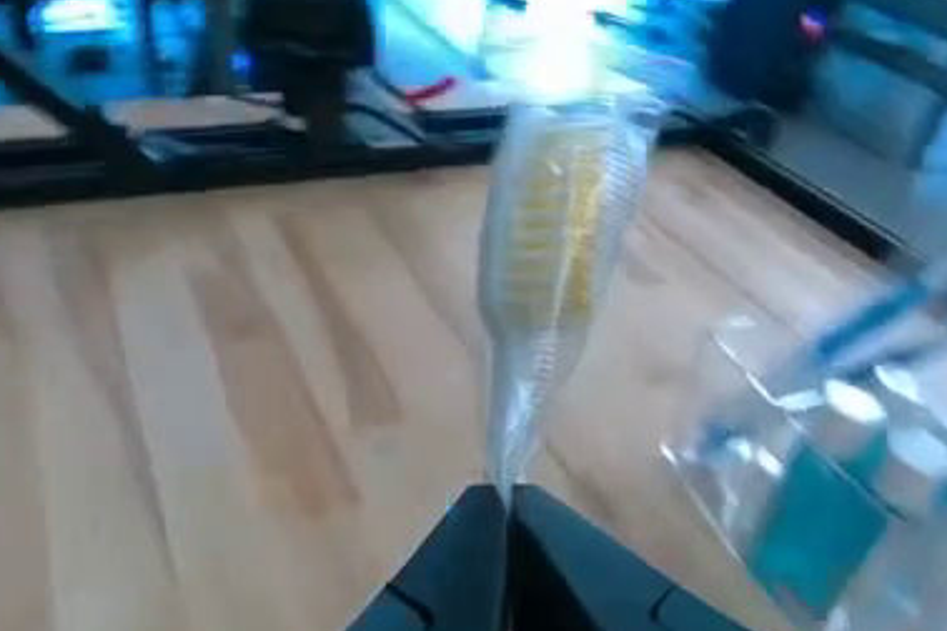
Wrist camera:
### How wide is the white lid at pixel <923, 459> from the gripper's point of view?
2.4 centimeters

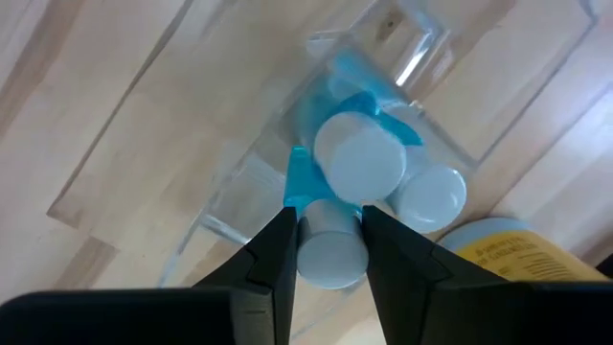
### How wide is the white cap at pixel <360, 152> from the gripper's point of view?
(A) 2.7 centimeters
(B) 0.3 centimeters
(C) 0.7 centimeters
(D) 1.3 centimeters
(A) 2.7 centimeters

